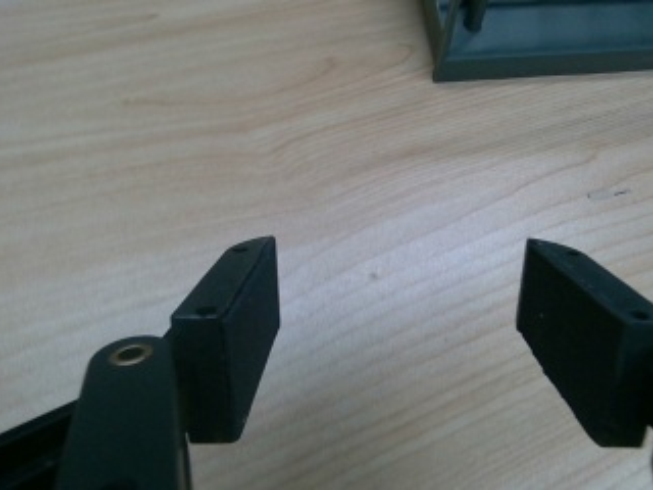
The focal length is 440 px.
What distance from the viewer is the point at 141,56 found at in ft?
0.71

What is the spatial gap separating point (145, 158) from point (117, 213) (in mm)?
27

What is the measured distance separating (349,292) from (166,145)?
9.9 centimetres

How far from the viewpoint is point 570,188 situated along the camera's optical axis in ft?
0.61

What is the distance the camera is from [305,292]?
16.2 centimetres

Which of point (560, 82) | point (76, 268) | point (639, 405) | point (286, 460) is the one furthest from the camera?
point (560, 82)

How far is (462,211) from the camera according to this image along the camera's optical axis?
180 millimetres

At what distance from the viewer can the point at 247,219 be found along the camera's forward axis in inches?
6.88

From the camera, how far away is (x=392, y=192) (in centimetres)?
18.3

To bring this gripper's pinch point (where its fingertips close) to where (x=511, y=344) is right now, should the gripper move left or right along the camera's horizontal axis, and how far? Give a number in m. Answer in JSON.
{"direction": "right", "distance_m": 0.049}

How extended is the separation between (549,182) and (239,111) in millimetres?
141

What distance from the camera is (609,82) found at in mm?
221

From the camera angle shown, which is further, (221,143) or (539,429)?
(221,143)

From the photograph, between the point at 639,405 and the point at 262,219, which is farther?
the point at 262,219

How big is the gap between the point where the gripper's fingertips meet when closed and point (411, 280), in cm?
5.5

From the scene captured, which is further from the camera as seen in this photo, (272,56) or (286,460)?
(272,56)

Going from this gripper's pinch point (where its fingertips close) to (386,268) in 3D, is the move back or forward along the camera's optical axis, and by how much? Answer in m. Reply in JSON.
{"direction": "forward", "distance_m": 0.055}

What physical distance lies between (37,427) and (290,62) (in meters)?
0.19

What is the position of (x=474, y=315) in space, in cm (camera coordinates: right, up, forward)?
(5.4, -2.6, 15.9)

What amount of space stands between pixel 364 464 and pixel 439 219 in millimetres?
95

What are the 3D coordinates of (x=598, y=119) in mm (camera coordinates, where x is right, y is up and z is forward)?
(134, 62, 208)

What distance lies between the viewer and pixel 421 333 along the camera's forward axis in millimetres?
156

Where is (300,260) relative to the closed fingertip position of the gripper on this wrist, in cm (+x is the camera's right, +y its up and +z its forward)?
(-2.7, 0.2, 5.5)

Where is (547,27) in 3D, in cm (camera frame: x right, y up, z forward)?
(10.9, 10.7, 21.0)

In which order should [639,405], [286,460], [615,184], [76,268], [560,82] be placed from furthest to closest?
[560,82]
[615,184]
[76,268]
[286,460]
[639,405]

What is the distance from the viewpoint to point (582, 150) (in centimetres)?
19.8

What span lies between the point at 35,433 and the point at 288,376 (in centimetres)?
8.8
